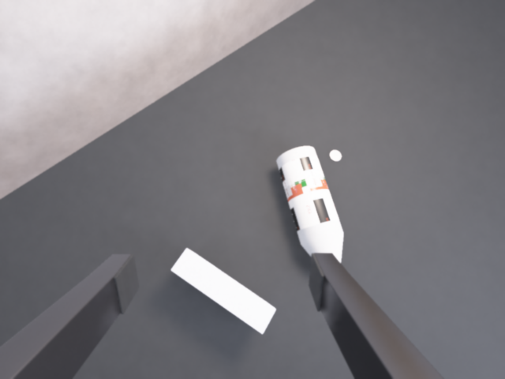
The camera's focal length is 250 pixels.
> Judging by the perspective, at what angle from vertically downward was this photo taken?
about 19°
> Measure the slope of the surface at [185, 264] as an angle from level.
about 0°
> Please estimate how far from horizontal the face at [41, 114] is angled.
about 90°
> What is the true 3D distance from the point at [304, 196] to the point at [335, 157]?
about 12.0 centimetres
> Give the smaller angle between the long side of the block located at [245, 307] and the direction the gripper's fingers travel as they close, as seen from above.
about 33°
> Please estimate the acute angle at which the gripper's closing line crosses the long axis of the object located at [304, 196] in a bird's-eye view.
about 77°
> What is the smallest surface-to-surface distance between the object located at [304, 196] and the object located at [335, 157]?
about 4.4 centimetres
